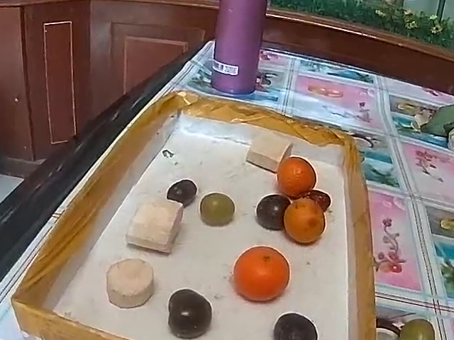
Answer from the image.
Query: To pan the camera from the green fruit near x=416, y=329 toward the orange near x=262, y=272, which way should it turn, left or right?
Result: Left.
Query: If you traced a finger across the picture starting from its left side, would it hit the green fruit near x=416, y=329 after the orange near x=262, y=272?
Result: Yes.
